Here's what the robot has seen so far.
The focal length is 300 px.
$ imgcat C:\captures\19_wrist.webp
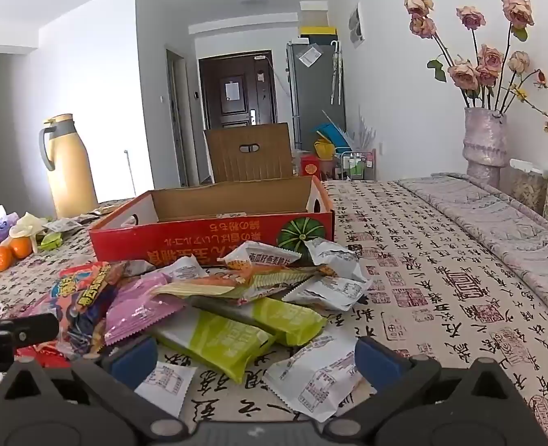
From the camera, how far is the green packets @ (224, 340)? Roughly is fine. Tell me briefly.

Depth: 0.2 m.

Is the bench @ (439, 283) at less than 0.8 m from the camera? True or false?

true

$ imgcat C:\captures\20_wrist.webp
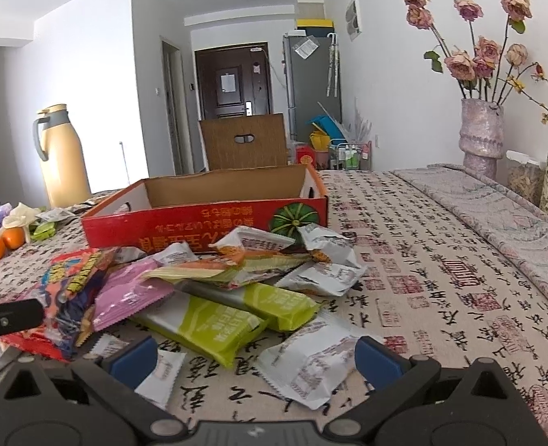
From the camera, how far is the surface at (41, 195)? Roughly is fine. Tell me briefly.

Somewhere near 2.9 m.

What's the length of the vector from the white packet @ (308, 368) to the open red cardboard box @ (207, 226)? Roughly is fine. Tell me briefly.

~0.2 m

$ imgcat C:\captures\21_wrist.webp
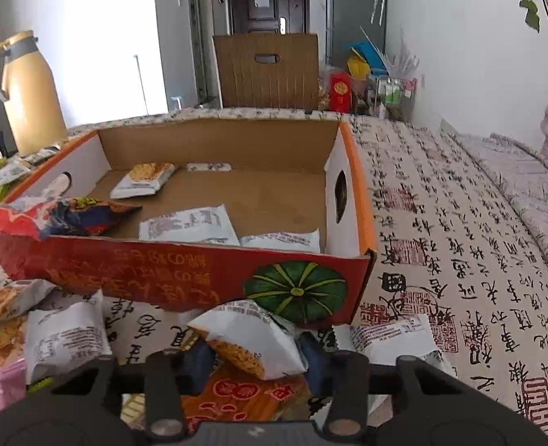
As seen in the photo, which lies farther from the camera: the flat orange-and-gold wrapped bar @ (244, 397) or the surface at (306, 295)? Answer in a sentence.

I'd go with the surface at (306, 295).

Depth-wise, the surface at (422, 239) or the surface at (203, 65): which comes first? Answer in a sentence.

The surface at (422, 239) is nearer the lens.

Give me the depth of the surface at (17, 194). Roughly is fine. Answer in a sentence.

I'd estimate 0.2 m.

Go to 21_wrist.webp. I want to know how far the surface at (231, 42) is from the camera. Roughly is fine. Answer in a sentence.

The surface at (231, 42) sits about 1.0 m away.

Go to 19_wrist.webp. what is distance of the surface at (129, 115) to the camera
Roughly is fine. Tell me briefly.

Depth: 2.6 m.

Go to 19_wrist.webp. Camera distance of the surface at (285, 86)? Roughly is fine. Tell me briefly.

Approximately 4.5 m.

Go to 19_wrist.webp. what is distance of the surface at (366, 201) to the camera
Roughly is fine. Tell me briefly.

Roughly 0.6 m from the viewpoint.

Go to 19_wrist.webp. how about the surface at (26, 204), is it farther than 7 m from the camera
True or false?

false

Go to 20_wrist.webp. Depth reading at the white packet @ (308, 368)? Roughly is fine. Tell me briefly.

Depth: 0.2 m.

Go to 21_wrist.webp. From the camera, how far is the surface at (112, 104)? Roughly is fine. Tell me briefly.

Somewhere near 2.6 m.

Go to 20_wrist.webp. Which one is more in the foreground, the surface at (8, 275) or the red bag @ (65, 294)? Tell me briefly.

The red bag @ (65, 294).

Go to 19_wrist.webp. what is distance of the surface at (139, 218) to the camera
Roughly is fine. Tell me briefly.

Depth: 0.5 m.

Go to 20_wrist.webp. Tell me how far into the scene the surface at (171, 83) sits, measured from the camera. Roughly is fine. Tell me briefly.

Around 3.7 m.

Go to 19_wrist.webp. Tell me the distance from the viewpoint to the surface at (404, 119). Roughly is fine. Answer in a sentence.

It's about 1.5 m away.

